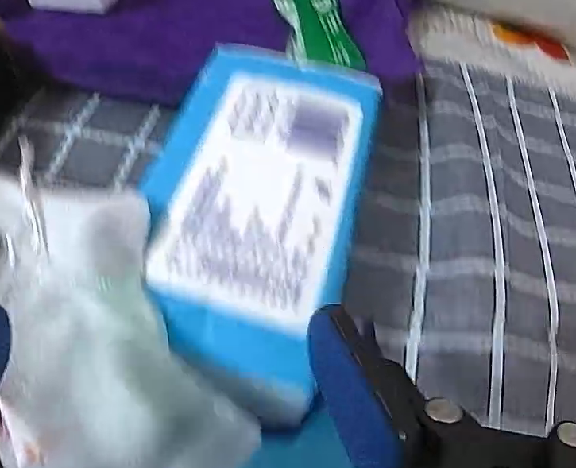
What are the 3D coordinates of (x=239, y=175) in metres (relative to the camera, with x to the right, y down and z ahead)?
(-0.019, -0.023, 0.195)

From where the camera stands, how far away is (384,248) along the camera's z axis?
254 millimetres

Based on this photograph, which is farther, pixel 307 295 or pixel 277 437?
pixel 277 437

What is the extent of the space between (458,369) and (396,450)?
157 mm

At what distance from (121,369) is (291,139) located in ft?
0.387

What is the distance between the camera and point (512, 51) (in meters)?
0.377

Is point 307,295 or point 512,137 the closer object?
point 307,295

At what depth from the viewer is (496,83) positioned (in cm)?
34.3

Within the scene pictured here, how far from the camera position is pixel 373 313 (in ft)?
0.765

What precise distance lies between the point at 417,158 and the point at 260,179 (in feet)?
0.443

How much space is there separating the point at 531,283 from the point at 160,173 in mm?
200

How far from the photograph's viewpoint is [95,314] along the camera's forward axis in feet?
0.481

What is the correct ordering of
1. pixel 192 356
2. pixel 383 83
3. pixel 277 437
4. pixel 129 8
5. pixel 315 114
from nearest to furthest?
1. pixel 192 356
2. pixel 277 437
3. pixel 315 114
4. pixel 383 83
5. pixel 129 8

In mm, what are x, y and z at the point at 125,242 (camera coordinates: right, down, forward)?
(-56, 4, 164)

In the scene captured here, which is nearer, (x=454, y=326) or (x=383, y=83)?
(x=454, y=326)

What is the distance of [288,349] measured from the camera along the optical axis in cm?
16.2

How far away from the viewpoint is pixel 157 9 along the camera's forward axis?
0.346m

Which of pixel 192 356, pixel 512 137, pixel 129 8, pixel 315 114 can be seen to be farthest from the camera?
pixel 129 8

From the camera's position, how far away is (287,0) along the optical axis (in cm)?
36.2

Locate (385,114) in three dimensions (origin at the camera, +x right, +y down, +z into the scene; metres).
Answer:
(0.067, -0.076, 0.313)

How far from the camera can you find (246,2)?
0.360m

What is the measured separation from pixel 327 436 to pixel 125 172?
175mm

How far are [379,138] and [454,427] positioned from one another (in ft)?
0.793
